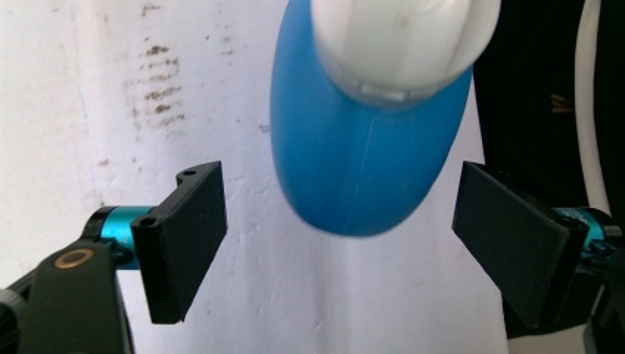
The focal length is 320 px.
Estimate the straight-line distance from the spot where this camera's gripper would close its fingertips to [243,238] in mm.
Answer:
151

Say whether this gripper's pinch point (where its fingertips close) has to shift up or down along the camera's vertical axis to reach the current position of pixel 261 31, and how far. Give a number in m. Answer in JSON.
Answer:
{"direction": "up", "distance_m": 0.113}

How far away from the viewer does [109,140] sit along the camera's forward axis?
0.243 metres

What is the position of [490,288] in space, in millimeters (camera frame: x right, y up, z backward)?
(135, -84, -241)

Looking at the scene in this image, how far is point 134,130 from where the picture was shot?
0.243 m

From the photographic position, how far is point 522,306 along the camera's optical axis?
0.079 meters

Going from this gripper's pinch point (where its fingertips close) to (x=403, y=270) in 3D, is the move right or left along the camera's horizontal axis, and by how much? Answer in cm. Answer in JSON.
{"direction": "right", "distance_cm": 5.8}

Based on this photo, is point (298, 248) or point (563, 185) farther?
point (563, 185)

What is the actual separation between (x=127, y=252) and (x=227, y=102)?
186 mm

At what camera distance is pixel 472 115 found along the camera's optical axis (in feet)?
0.799

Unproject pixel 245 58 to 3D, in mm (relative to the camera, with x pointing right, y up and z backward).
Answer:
(-52, 91, -244)

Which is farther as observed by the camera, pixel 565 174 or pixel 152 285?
pixel 565 174

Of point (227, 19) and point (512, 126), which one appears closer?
point (227, 19)

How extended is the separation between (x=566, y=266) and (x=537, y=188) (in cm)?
28.2

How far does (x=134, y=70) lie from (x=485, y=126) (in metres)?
0.311

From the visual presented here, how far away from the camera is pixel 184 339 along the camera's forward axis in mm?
240

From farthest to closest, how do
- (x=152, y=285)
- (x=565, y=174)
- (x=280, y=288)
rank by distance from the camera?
(x=565, y=174) > (x=280, y=288) > (x=152, y=285)

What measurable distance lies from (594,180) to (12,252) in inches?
19.03

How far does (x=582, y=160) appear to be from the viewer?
0.286 metres

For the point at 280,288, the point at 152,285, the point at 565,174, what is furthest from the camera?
the point at 565,174

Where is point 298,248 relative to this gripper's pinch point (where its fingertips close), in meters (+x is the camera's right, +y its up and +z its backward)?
(-0.021, -0.052, -0.130)

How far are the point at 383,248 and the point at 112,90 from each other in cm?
23.9

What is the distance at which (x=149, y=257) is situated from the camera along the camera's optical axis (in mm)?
70

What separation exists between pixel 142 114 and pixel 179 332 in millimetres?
168

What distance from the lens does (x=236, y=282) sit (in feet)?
0.790

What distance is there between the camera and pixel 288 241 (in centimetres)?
24.1

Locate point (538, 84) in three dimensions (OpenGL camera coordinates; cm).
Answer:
(21.5, 8.8, -30.2)
